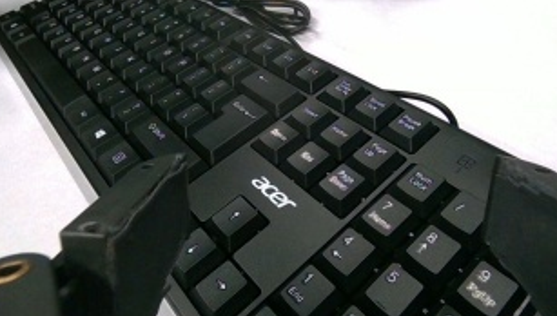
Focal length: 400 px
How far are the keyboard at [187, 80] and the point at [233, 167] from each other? 7.1cm
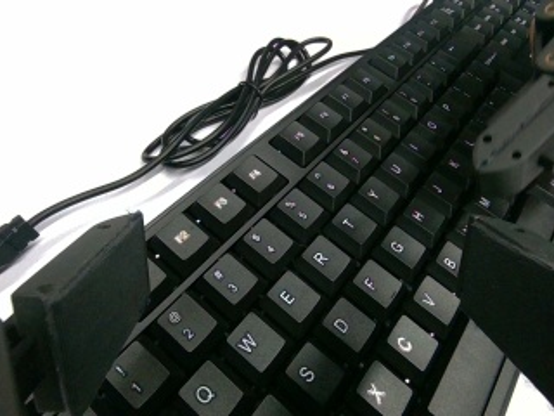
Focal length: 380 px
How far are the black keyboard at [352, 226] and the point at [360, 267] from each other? 1.6cm
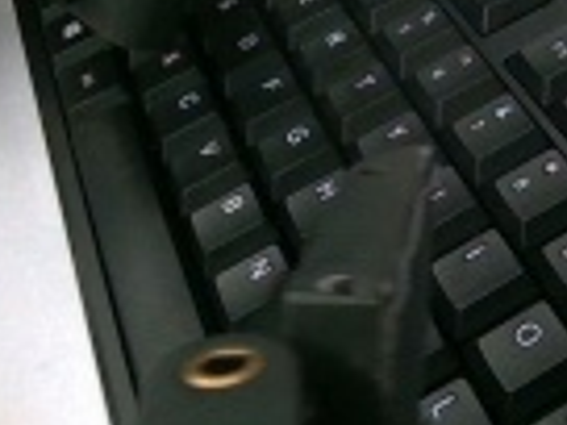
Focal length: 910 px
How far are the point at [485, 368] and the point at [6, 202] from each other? 14.9cm
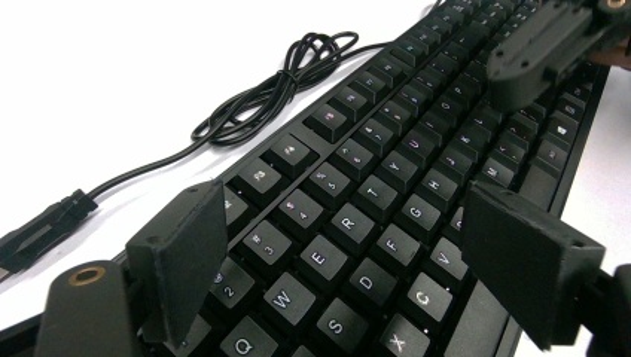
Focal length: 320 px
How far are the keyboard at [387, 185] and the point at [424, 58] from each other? 10.5cm
